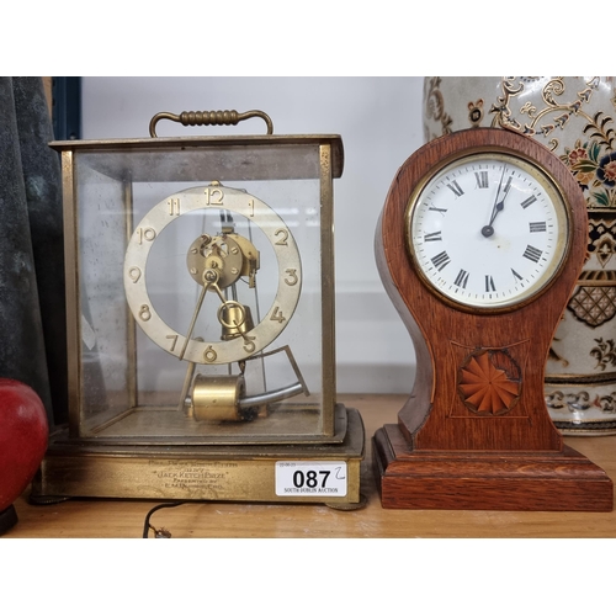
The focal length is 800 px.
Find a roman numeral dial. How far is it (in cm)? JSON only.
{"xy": [487, 231], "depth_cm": 46.5}
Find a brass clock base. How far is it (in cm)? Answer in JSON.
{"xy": [194, 470], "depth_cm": 46.2}
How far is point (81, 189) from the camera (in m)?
0.493
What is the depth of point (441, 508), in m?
0.453
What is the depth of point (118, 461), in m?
0.466
